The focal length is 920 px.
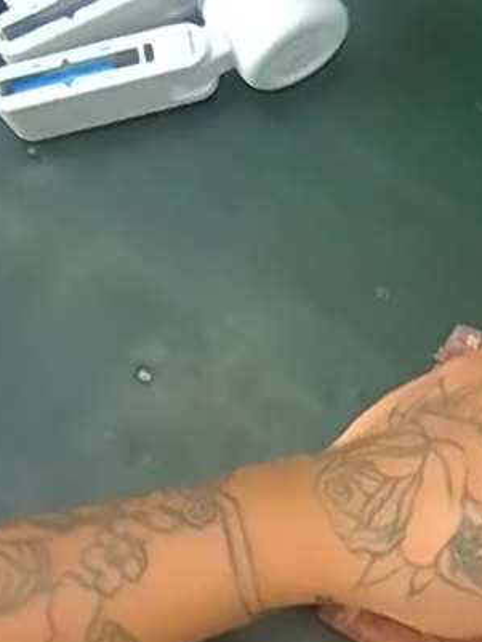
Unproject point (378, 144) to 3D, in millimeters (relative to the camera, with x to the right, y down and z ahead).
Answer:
(69, -88, 452)

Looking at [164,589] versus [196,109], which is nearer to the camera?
[164,589]

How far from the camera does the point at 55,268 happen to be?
441 millimetres

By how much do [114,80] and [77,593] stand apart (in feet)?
0.718

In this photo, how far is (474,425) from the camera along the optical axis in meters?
0.313

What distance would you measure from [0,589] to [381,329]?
0.199 m

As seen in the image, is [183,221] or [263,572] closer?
[263,572]

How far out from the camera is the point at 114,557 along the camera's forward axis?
1.038 ft

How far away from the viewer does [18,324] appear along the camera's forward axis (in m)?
0.435

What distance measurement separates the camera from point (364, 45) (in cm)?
46.0

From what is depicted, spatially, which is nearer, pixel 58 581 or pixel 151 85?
pixel 58 581

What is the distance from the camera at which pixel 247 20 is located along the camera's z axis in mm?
407

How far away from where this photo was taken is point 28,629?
0.311 m

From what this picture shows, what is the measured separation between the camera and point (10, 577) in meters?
0.318

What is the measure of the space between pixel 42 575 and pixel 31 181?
0.203 metres

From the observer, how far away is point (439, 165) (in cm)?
44.8

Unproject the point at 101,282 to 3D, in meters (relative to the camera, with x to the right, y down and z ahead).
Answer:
(-0.066, -0.019, 0.439)

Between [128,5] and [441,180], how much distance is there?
17.2 centimetres

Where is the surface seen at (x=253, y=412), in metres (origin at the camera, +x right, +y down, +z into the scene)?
(0.006, 0.040, 0.409)

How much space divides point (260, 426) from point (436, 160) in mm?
159

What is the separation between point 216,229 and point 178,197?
25mm
